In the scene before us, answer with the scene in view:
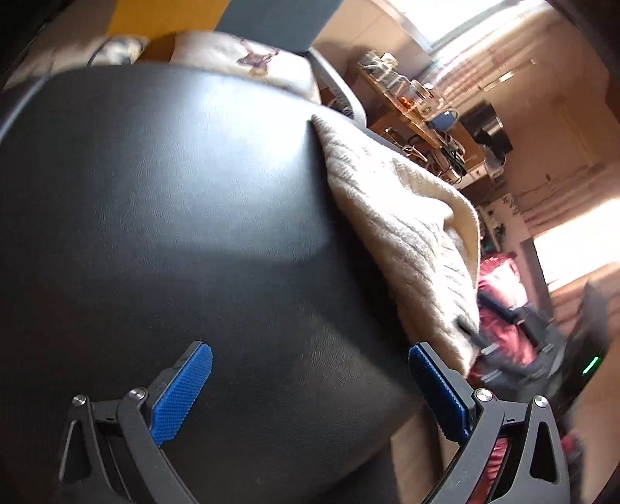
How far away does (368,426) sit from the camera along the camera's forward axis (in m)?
0.20

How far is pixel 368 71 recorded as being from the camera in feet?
2.80

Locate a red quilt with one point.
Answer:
(507, 282)

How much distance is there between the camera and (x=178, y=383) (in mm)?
76

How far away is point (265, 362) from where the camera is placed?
174 mm

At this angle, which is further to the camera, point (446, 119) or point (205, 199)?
point (446, 119)

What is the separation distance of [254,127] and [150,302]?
0.24 meters

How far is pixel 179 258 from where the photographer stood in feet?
0.54

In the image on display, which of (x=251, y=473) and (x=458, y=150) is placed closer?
(x=251, y=473)

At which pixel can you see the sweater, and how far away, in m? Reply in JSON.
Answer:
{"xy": [407, 233], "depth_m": 0.249}

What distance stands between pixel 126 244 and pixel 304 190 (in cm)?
19.8

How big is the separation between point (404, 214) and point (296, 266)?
15.0 cm

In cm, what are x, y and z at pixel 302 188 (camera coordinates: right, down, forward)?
(-0.7, -9.8, 26.7)

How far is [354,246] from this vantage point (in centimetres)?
28.3

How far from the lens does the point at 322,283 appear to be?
9.19 inches

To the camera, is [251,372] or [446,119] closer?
[251,372]

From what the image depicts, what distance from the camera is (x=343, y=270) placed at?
25.6cm

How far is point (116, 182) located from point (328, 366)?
0.820 feet

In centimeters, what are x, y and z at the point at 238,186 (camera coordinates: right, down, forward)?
(-6.9, -8.5, 21.8)
